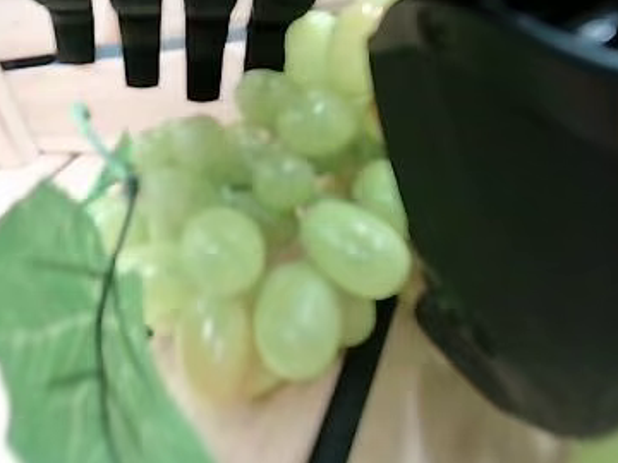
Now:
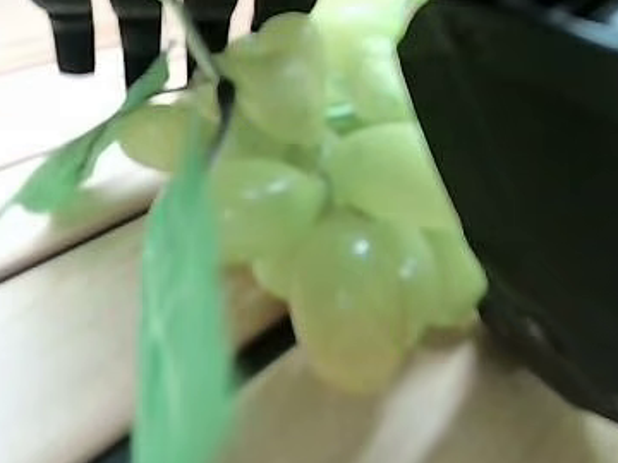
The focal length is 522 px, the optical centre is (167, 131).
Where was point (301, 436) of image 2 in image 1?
out of view
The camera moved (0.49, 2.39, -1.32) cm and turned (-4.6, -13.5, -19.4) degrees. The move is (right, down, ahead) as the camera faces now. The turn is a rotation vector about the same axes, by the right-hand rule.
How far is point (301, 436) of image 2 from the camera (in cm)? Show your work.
In image 1: out of view, so can't triangulate
Depth ≈ 9.5 cm
